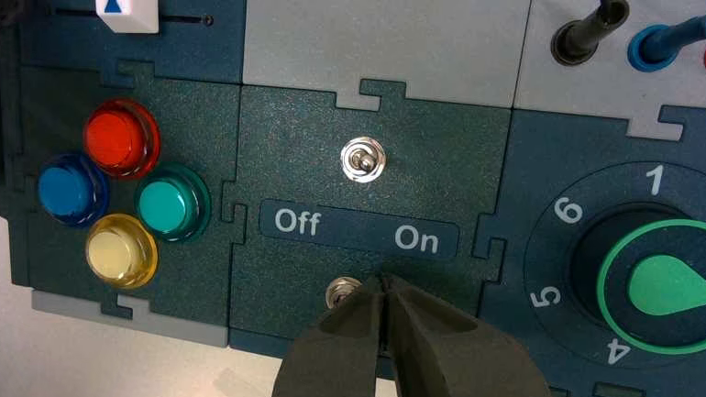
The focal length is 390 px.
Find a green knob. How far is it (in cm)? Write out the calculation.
Location: (672, 285)
Edges: (672, 220), (672, 353)
Size in the image = 353 - 220 = 133 px
Actual size ~ 4.0 cm
Depth = focal length * actual size / size in the image = 390 * 4.0 / 133 = 11.7 cm
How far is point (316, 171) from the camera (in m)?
0.15
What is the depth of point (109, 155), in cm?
15.2
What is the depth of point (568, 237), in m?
0.14
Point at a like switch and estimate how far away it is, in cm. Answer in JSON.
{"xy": [362, 160], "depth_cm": 14.4}
